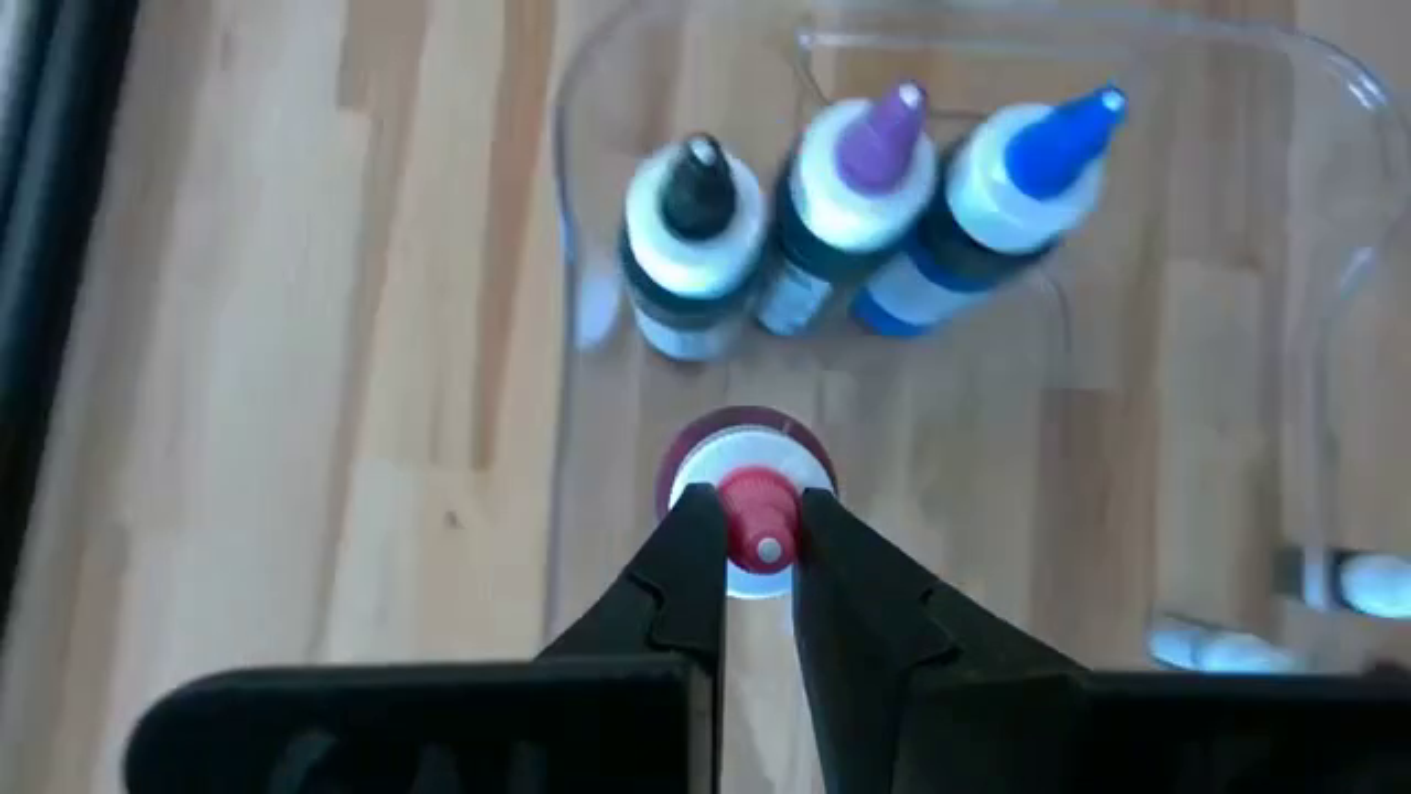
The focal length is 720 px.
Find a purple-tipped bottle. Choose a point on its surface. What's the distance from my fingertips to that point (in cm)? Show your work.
Where the fingertips would meet: pixel (776, 529), depth ≈ 11.0 cm
Purple-tipped bottle: pixel (854, 188), depth ≈ 14.2 cm
Ahead = object depth - fingertip depth = 14.2 - 11.0 = 3.2 cm
Right of the fingertips ≈ 1.9 cm
Down from the fingertips ≈ -6.2 cm
Straight-line distance = sqrt(ahead^2 + right^2 + down^2) = sqrt(3.2^2 + 1.9^2 + (-6.2)^2) = 7.2 cm
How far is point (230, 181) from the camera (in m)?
0.239
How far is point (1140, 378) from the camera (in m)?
0.242
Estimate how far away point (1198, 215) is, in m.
0.250
